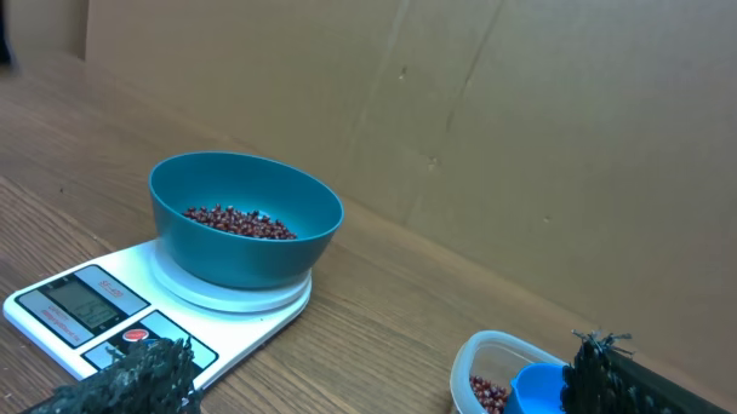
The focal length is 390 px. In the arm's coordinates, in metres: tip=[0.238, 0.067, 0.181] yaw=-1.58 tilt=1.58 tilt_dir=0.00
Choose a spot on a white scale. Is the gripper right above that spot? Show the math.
White scale: pixel (123, 300)
Going straight down, the gripper lands: below the image
Error right in the image: about -0.152 m
Error up in the image: about 0.174 m
Image right, in the arm's axes = (cos(yaw), sin(yaw)) = (cos(-1.58), sin(-1.58)) = (-0.009, -1.000)
Image up, in the arm's axes = (-sin(yaw), cos(yaw)) = (1.000, -0.009)
Move = error right * image right + error up * image up = -0.152 * (-0.009, -1.000) + 0.174 * (1.000, -0.009) = (0.175, 0.150) m
Target = tip + move = (0.238, 0.067) + (0.175, 0.150) = (0.413, 0.217) m
Distance to move = sqrt(0.175^2 + 0.150^2) = 0.230 m
Lined up (within 0.02 m)? 0.230 >= 0.02, so no
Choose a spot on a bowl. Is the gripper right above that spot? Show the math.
Bowl: pixel (206, 179)
Going straight down, the gripper lands: below the image
Error right in the image: about -0.153 m
Error up in the image: about 0.306 m
Image right, in the arm's axes = (cos(yaw), sin(yaw)) = (cos(-1.58), sin(-1.58)) = (-0.009, -1.000)
Image up, in the arm's axes = (-sin(yaw), cos(yaw)) = (1.000, -0.009)
Move = error right * image right + error up * image up = -0.153 * (-0.009, -1.000) + 0.306 * (1.000, -0.009) = (0.307, 0.150) m
Target = tip + move = (0.238, 0.067) + (0.307, 0.150) = (0.545, 0.217) m
Distance to move = sqrt(0.307^2 + 0.150^2) = 0.342 m
Lined up (within 0.02 m)? 0.342 >= 0.02, so no
